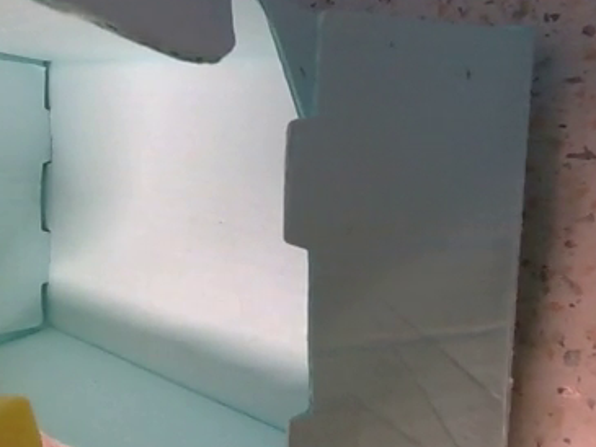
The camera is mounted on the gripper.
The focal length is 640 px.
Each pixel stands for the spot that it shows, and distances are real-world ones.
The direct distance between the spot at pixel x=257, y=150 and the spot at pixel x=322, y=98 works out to eight centimetres.
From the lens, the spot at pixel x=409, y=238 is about ten centimetres away.
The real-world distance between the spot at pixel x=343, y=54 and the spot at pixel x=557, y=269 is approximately six centimetres.
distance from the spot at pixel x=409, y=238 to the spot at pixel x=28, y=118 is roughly eighteen centimetres
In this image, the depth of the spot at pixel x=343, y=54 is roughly nine centimetres.
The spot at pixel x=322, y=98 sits nine centimetres from the camera.
